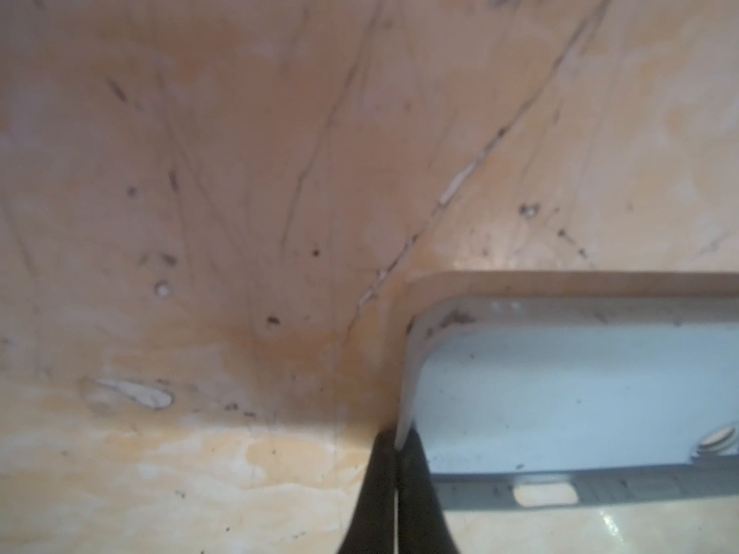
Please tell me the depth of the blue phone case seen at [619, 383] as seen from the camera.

84 mm

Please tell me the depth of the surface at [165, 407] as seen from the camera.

86 mm

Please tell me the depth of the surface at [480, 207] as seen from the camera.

58 mm

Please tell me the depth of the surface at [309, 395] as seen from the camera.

85 mm

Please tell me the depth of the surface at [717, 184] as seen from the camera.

56 mm

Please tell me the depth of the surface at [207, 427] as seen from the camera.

91 mm

